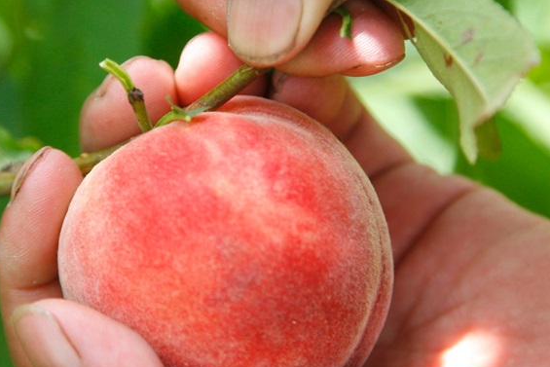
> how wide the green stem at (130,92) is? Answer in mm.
3 millimetres
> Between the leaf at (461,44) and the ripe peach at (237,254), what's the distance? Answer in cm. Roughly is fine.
6 centimetres
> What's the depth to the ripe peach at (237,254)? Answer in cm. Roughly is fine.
23 centimetres
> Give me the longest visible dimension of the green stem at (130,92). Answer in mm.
18 millimetres
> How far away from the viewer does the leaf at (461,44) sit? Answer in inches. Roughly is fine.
9 inches
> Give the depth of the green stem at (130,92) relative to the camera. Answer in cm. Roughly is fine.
25 centimetres
